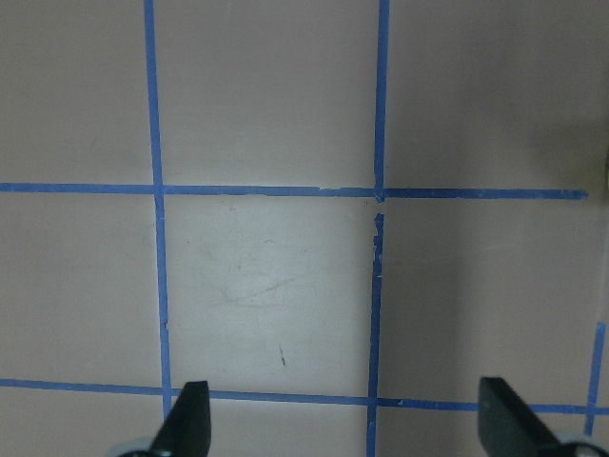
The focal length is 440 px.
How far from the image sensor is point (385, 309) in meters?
0.48

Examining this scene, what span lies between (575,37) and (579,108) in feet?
0.22

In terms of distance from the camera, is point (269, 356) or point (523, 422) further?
point (269, 356)

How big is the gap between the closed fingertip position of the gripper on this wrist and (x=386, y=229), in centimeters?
32.0

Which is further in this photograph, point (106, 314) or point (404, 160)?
point (106, 314)

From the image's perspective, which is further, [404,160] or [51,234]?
[51,234]

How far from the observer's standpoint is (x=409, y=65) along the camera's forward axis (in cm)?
43.7

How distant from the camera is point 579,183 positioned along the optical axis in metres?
0.44

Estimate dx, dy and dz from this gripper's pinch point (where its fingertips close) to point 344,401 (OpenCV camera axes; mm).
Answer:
(31, 137, 342)

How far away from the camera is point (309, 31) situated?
0.44 m

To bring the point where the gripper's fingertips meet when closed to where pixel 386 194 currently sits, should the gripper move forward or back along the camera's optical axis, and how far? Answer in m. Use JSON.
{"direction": "forward", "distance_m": 0.300}

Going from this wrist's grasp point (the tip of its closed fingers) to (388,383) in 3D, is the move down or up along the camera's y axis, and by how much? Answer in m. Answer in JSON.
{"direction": "down", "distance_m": 0.114}

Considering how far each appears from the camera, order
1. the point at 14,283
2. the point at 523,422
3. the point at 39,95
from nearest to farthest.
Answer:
1. the point at 523,422
2. the point at 39,95
3. the point at 14,283

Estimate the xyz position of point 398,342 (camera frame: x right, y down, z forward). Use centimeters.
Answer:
(10.1, 12.3, 48.7)

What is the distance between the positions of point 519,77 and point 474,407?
353 mm

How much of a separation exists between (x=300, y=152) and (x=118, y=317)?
280 mm

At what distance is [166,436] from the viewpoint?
113mm

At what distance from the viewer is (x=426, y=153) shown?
0.45 m

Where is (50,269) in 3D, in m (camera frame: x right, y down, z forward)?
(-0.292, 0.045, 0.502)

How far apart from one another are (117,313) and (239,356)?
0.15 metres

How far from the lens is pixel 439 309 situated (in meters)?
0.48

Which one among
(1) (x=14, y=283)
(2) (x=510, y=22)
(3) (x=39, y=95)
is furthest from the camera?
(1) (x=14, y=283)

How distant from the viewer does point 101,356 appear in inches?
20.31

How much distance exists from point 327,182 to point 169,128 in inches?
6.92

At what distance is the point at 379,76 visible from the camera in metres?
0.44

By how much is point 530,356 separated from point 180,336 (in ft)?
1.27

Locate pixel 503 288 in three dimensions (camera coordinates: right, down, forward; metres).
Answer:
(0.209, 0.062, 0.468)
